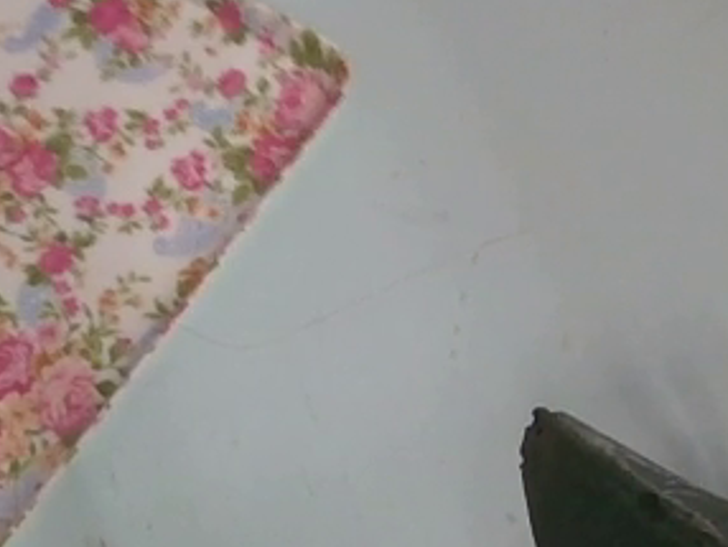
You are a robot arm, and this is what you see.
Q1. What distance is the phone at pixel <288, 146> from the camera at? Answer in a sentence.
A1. I can't find the phone in this picture.

Q2. Tell me the distance between the camera and the spot at pixel <665, 189>. Answer in a sentence.
A2. I'd say 0.456m.

Q3. What distance is the spot at pixel <240, 395> from the camera at? Tell me briefly.
A3. 0.430m.

Q4. Camera distance of the floral tray at pixel <19, 186>? Tell me briefly.
A4. Maybe 0.471m.

